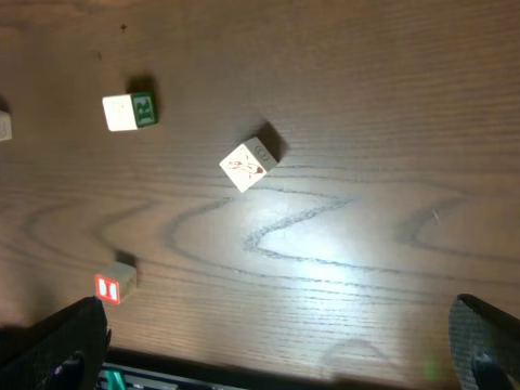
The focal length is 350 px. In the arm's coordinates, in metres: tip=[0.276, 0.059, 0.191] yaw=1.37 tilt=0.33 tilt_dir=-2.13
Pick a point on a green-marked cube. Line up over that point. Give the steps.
Green-marked cube: pixel (129, 108)
Where the gripper would land: (351, 162)
Offset right in the image ≈ -0.184 m
Offset up in the image ≈ 0.038 m
Image right, in the arm's axes = (cos(yaw), sin(yaw)) = (cos(1.37), sin(1.37)) = (0.199, 0.980)
Image up, in the arm's axes = (-sin(yaw), cos(yaw)) = (-0.980, 0.199)
Move = offset right × image right + offset up × image up = -0.184 × (0.199, 0.980) + 0.038 × (-0.980, 0.199) = (-0.074, -0.173) m
Goal = tip + move = (0.276, 0.059) + (-0.074, -0.173) = (0.202, -0.114) m
Length of the move = √((-0.074)² + (-0.173)²) = 0.188 m
Lined up to begin with (within 0.02 m)? 0.188 ≥ 0.02, so no
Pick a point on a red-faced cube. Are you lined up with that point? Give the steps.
Red-faced cube: pixel (115, 281)
Where the gripper would land: (351, 162)
Offset right in the image ≈ -0.233 m
Offset up in the image ≈ -0.141 m
Image right, in the arm's axes = (cos(yaw), sin(yaw)) = (cos(1.37), sin(1.37)) = (0.199, 0.980)
Image up, in the arm's axes = (-sin(yaw), cos(yaw)) = (-0.980, 0.199)
Move = offset right × image right + offset up × image up = -0.233 × (0.199, 0.980) + (-0.141) × (-0.980, 0.199) = (0.092, -0.256) m
Goal = tip + move = (0.276, 0.059) + (0.092, -0.256) = (0.368, -0.197) m
Length of the move = √(0.092² + (-0.256)²) = 0.272 m
Lined up (within 0.02 m)? 0.272 ≥ 0.02, so no
